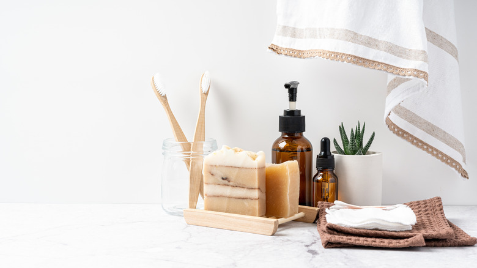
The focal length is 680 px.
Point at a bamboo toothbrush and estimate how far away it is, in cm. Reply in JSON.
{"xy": [197, 147], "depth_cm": 92.8}
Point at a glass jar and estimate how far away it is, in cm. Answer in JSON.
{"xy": [180, 173], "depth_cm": 95.0}
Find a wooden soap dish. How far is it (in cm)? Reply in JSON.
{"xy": [246, 220], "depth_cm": 83.2}
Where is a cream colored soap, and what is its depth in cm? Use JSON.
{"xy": [235, 182], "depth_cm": 84.9}
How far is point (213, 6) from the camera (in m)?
0.98
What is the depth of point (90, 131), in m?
1.01
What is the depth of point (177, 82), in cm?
99.5
